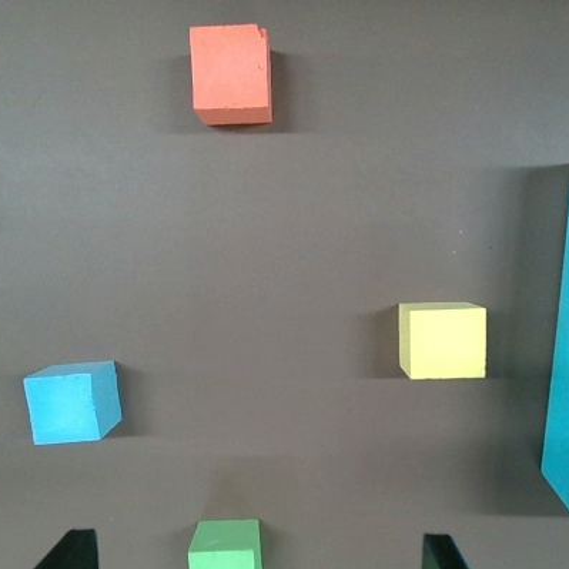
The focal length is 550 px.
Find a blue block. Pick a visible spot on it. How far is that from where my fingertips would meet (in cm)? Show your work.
Where the fingertips would meet: pixel (265, 545), depth ≈ 16.4 cm
Blue block: pixel (72, 398), depth ≈ 47.7 cm
Forward = object depth - fingertip depth = 47.7 - 16.4 = 31.3 cm
Right of the fingertips ≈ -18.8 cm
Down from the fingertips ≈ -1.3 cm
Total distance = sqrt(forward^2 + right^2 + down^2) = sqrt(31.3^2 + (-18.8)^2 + (-1.3)^2) = 36.5 cm
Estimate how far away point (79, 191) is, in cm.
50.5
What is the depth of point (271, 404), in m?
0.538
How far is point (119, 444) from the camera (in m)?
0.546
